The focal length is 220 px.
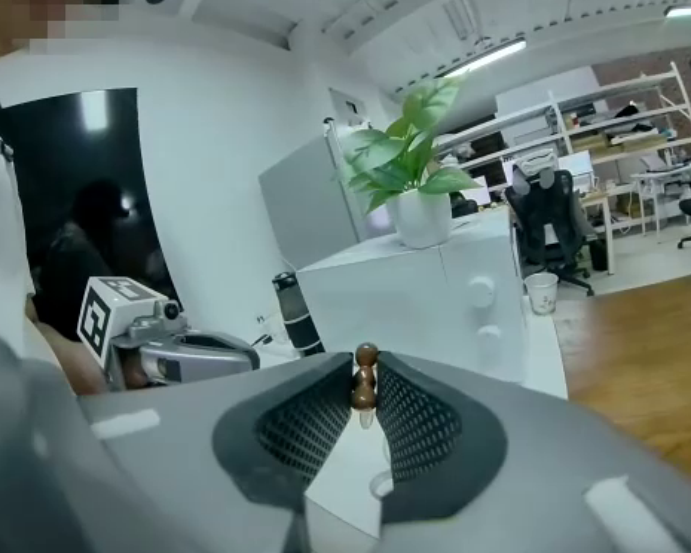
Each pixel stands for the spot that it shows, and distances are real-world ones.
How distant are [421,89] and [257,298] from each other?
3.689ft

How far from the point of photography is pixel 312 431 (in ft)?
0.254

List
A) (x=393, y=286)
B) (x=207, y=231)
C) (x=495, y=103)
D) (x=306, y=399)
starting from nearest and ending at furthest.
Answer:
(x=306, y=399), (x=393, y=286), (x=207, y=231), (x=495, y=103)

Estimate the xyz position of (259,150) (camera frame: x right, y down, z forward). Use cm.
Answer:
(-51.5, -71.0, 114.5)

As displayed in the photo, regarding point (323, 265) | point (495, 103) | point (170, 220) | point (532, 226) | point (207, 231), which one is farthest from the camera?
point (495, 103)

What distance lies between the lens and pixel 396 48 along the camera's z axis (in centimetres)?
173.0

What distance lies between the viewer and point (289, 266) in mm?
1246

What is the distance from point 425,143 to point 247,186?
42.60 inches

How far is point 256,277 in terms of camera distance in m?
1.129

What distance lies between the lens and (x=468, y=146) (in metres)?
3.218

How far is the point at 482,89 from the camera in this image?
2.446 metres

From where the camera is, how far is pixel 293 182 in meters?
0.996

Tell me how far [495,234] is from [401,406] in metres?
0.258

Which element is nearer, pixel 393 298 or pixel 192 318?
pixel 393 298

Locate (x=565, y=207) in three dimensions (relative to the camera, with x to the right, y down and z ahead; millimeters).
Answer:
(1537, -443, 1096)

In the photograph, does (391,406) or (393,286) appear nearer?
(391,406)

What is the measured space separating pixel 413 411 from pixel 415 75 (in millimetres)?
3757

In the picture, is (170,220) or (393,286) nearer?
(393,286)

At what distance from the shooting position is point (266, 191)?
3.705ft

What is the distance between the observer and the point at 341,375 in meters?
0.098

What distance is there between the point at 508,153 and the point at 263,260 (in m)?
2.952

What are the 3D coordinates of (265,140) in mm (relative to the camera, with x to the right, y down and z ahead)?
(-499, -797, 1170)

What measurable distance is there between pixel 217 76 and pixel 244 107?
0.866 feet
